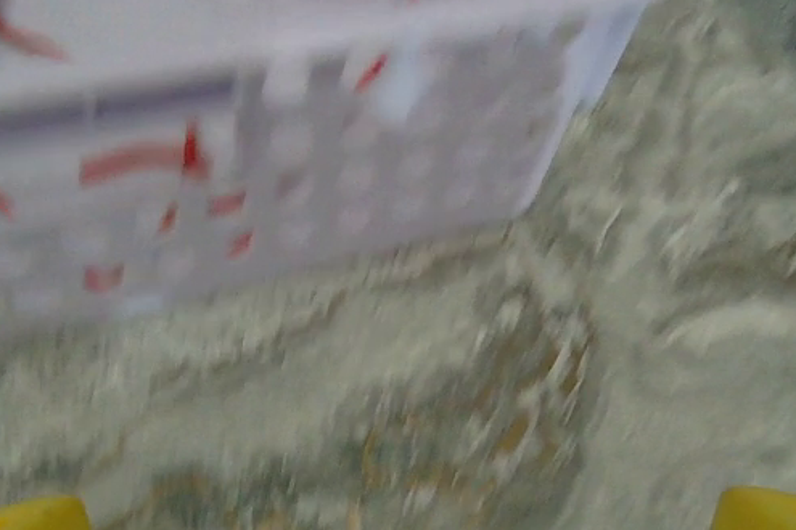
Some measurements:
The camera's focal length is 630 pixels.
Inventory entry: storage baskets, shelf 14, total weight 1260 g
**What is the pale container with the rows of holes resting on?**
A marbled, stone-like surface

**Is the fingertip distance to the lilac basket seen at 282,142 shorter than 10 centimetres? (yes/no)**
yes

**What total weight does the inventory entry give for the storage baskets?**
The entry gives a total weight of 1260 g.

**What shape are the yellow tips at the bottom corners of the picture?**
Blunt with rounded corners

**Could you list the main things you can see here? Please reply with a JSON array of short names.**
["pale plastic basket", "marbled surface", "yellow gripper tips"]

